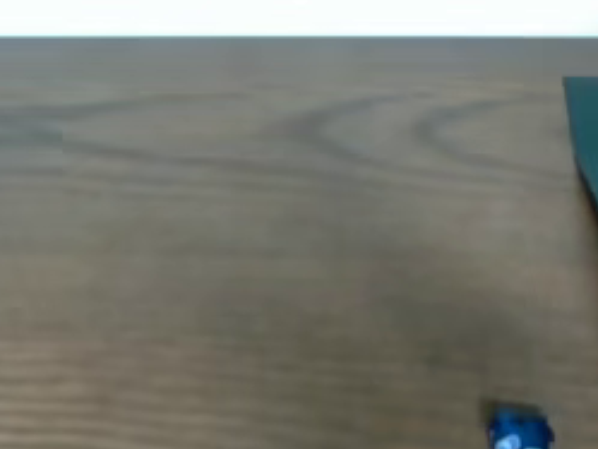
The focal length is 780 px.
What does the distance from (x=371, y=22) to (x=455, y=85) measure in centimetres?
9.1

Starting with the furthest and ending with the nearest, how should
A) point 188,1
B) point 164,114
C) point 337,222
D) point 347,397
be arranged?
point 188,1, point 164,114, point 337,222, point 347,397

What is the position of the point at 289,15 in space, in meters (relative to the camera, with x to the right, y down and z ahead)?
(-0.006, -0.162, 0.625)

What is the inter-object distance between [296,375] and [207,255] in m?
0.105

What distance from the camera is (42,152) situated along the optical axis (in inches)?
22.63

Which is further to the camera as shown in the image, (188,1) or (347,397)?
(188,1)

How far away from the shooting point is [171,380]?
1.498 feet

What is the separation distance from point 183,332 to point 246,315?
1.51 inches

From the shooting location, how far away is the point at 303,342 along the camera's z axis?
0.463 m

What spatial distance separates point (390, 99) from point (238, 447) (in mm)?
279

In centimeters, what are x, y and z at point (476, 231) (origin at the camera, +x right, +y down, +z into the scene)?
(11.5, 0.5, 49.8)

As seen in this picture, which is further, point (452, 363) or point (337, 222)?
point (337, 222)

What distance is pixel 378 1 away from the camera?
0.608 m

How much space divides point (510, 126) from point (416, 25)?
124 mm

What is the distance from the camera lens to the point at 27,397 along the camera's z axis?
46.0 cm

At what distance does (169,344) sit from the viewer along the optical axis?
471 millimetres

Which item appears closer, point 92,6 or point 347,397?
point 347,397

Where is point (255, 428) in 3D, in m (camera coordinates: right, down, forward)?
(-0.023, 0.114, 0.434)

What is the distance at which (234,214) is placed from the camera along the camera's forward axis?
20.65 inches

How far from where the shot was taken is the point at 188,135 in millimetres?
572

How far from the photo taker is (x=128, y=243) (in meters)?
0.519

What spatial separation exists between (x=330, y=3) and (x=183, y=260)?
0.791 feet

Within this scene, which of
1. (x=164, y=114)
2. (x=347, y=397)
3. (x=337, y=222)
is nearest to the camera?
(x=347, y=397)
